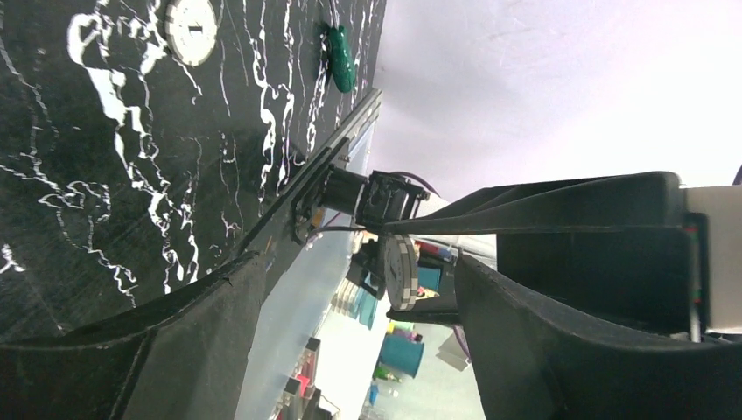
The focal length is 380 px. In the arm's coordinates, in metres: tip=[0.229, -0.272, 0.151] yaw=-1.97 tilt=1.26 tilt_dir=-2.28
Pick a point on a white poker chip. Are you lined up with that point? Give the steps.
White poker chip: pixel (397, 260)
Where the gripper would land if it went straight down: (67, 161)
Error right in the picture ≈ 0.013 m
Error up in the picture ≈ -0.028 m
Picture right, in the arm's axes = (cos(yaw), sin(yaw)) = (cos(-1.97), sin(-1.97)) = (-0.389, -0.921)
Picture up, in the arm's axes = (-sin(yaw), cos(yaw)) = (0.921, -0.389)
Move = error right · picture right + error up · picture up = 0.013 · (-0.389, -0.921) + (-0.028) · (0.921, -0.389) = (-0.031, -0.001) m
Target = tip + move = (0.229, -0.272) + (-0.031, -0.001) = (0.198, -0.273) m
Length of the move = √((-0.031)² + (-0.001)²) = 0.031 m
Lined up (within 0.02 m)? 0.031 ≥ 0.02, so no
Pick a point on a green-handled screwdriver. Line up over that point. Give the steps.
Green-handled screwdriver: pixel (341, 56)
Where the gripper would land if it went straight down: (67, 161)
Error right in the picture ≈ 0.264 m
Error up in the picture ≈ -0.179 m (measured in the arm's xy plane; from this camera angle, the point appears above the landing spot)
Picture right, in the arm's axes = (cos(yaw), sin(yaw)) = (cos(-1.97), sin(-1.97)) = (-0.389, -0.921)
Picture up, in the arm's axes = (-sin(yaw), cos(yaw)) = (0.921, -0.389)
Move = error right · picture right + error up · picture up = 0.264 · (-0.389, -0.921) + (-0.179) · (0.921, -0.389) = (-0.268, -0.174) m
Target = tip + move = (0.229, -0.272) + (-0.268, -0.174) = (-0.039, -0.446) m
Length of the move = √((-0.268)² + (-0.174)²) = 0.320 m
Lined up before the move (within 0.02 m)? 0.320 ≥ 0.02, so no
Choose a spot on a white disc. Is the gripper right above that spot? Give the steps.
White disc: pixel (192, 17)
Where the gripper would land if it went straight down: (67, 161)
Error right in the picture ≈ 0.102 m
Error up in the picture ≈ -0.006 m (measured in the arm's xy plane; from this camera angle, the point appears above the landing spot)
Picture right, in the arm's axes = (cos(yaw), sin(yaw)) = (cos(-1.97), sin(-1.97)) = (-0.389, -0.921)
Picture up, in the arm's axes = (-sin(yaw), cos(yaw)) = (0.921, -0.389)
Move = error right · picture right + error up · picture up = 0.102 · (-0.389, -0.921) + (-0.006) · (0.921, -0.389) = (-0.045, -0.092) m
Target = tip + move = (0.229, -0.272) + (-0.045, -0.092) = (0.184, -0.364) m
Length of the move = √((-0.045)² + (-0.092)²) = 0.102 m
Lined up (within 0.02 m)? 0.102 ≥ 0.02, so no
